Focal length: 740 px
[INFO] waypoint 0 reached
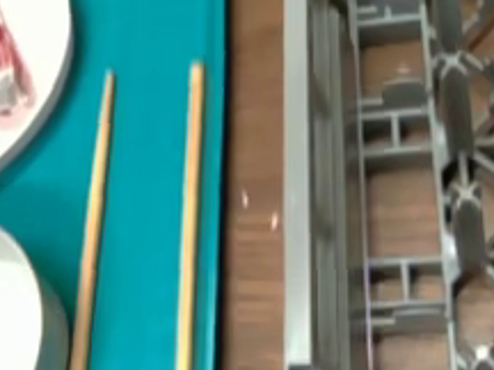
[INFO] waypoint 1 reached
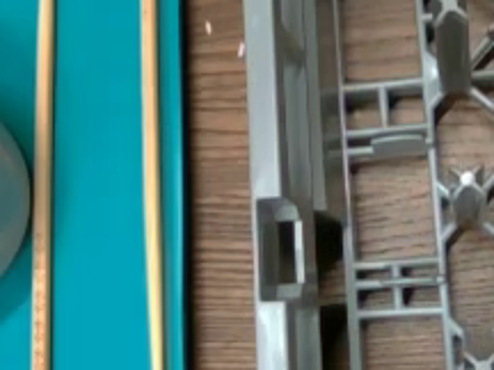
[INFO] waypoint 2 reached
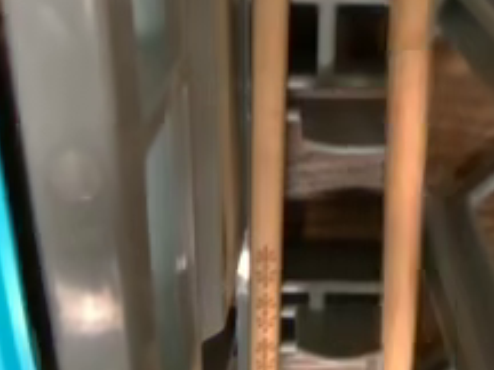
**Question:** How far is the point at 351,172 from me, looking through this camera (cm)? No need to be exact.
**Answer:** Approx. 17cm.

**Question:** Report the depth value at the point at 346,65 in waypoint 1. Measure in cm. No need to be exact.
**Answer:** Approx. 31cm.

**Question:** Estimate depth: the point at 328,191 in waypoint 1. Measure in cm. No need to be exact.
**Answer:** Approx. 27cm.

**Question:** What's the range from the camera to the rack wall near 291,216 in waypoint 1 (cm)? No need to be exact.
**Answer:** Approx. 22cm.

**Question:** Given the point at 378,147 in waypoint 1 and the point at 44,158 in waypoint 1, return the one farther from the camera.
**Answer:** The point at 44,158 in waypoint 1.

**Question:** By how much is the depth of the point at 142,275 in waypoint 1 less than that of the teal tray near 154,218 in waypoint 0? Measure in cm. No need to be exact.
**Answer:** 5cm.

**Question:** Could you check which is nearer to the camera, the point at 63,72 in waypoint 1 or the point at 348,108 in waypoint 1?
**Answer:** The point at 348,108 in waypoint 1.

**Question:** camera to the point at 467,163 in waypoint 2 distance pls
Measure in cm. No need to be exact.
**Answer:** Approx. 17cm.

